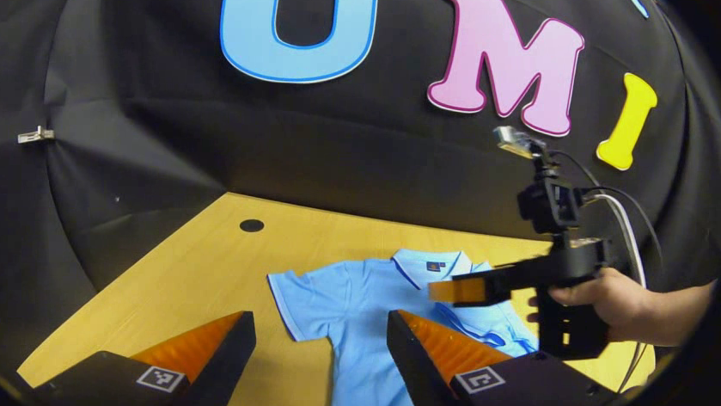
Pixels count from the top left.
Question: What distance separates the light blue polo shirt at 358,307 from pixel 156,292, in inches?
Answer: That's roughly 12.0 inches.

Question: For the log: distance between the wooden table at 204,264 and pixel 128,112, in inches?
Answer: Roughly 17.7 inches.

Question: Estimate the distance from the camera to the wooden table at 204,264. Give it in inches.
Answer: It's roughly 15.8 inches from the lens.

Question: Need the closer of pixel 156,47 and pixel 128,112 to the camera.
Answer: Pixel 156,47, by the look of it.

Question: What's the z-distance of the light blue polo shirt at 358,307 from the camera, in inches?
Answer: It's about 15.1 inches away.

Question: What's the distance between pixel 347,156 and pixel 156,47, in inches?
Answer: roughly 19.6 inches

